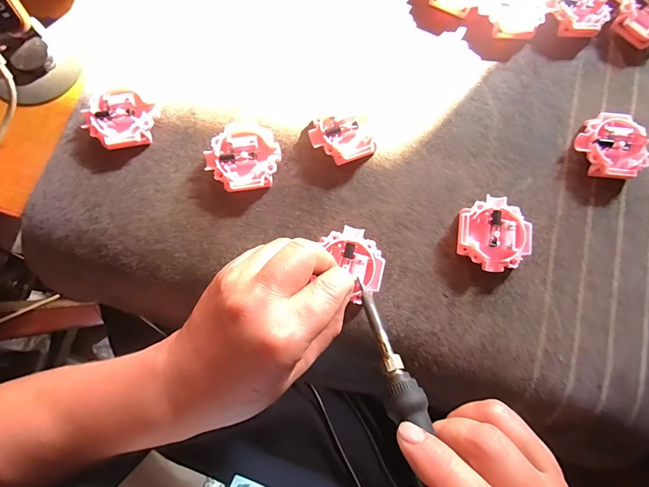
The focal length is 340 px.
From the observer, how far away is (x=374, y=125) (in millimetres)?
269

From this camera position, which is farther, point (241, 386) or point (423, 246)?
point (423, 246)

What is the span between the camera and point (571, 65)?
27.8 centimetres

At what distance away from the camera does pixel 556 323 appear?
0.814 ft

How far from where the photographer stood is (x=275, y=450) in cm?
30.2

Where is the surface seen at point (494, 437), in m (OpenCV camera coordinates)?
(0.083, 0.093, 0.166)

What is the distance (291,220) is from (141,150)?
0.442ft

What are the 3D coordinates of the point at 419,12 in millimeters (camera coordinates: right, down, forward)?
(85, -206, 285)

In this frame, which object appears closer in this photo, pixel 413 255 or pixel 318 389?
pixel 413 255

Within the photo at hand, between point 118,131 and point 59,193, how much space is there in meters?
0.065

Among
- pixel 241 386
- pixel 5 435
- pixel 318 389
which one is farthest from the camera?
pixel 318 389

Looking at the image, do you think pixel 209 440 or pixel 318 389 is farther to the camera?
pixel 318 389

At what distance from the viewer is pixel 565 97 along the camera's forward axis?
0.274 metres

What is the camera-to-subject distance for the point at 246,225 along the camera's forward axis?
25.9cm

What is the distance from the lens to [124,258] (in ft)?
0.860

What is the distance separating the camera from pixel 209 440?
28.9 centimetres

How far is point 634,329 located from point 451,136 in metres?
0.198

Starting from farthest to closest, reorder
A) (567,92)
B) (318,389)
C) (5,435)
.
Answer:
(318,389), (567,92), (5,435)

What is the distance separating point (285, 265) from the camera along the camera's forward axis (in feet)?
0.624

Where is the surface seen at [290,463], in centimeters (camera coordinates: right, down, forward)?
(-2.8, 18.5, 29.9)

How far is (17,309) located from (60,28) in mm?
418

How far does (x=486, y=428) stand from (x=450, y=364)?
7.9cm

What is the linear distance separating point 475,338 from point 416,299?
50 millimetres
